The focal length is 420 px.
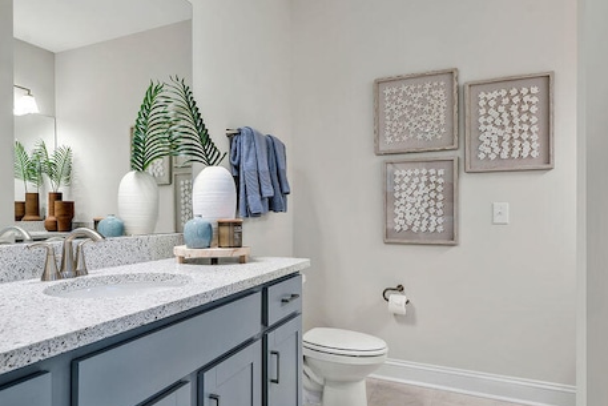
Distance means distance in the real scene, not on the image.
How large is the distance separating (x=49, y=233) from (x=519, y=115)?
2.39 metres

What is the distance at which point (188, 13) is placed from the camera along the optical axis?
1858mm

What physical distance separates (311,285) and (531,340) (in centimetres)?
129

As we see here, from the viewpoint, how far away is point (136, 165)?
158cm

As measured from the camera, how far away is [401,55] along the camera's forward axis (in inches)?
107

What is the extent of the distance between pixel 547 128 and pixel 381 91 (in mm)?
921

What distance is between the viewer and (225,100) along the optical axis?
6.90 ft

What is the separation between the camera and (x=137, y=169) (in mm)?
1582

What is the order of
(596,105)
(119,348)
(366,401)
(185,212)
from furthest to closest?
1. (366,401)
2. (185,212)
3. (596,105)
4. (119,348)

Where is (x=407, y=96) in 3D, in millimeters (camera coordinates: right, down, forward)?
(619, -645, 2676)

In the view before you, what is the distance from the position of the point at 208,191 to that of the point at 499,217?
67.0 inches

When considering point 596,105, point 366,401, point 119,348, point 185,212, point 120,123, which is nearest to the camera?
point 119,348

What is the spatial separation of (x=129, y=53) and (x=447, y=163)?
185cm

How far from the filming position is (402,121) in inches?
105

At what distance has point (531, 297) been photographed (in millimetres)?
2473

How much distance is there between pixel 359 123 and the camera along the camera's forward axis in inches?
110

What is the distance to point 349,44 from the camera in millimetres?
2842

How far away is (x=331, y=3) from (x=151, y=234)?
2102 millimetres

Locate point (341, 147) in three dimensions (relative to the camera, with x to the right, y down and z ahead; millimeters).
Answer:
(235, -367, 2838)

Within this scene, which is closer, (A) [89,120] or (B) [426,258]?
(A) [89,120]

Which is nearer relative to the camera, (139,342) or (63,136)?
(139,342)

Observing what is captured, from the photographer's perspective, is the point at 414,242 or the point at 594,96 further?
the point at 414,242

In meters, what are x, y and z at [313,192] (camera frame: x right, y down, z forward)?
(0.05, -0.07, 2.89)
